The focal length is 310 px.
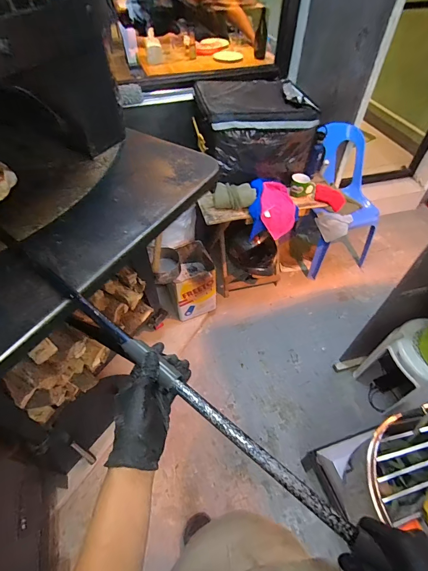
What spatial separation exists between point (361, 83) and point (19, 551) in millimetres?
2408

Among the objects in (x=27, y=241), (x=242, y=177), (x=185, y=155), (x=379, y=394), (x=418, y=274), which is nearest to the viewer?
(x=27, y=241)

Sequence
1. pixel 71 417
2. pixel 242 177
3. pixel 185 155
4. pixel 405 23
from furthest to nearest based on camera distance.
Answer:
pixel 405 23 > pixel 242 177 > pixel 71 417 > pixel 185 155

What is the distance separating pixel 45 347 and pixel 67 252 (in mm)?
566

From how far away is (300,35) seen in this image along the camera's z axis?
4.812 ft

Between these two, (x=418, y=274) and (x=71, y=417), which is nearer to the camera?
(x=418, y=274)

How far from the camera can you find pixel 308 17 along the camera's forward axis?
4.595ft

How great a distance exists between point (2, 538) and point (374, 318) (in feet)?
4.958

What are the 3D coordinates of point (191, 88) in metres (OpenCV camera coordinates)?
(-0.103, -0.922, 1.456)

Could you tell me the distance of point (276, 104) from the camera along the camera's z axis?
1411 mm

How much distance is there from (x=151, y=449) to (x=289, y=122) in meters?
1.328

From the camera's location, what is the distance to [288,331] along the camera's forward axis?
5.868 ft

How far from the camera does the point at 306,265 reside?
6.890ft

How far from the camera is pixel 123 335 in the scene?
47.3cm

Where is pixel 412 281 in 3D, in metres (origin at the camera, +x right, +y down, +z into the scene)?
(0.752, -0.014, 1.179)

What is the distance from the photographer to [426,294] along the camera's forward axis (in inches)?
46.20

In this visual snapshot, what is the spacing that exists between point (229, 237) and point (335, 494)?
50.48 inches

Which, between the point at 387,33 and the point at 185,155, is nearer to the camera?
the point at 185,155

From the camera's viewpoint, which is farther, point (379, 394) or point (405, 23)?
point (405, 23)

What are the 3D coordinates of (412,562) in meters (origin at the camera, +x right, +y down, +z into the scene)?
(0.199, 0.278, 0.312)

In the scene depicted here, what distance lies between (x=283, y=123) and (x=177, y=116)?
527mm

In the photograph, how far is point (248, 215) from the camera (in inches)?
55.17

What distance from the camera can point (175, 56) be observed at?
2106 millimetres
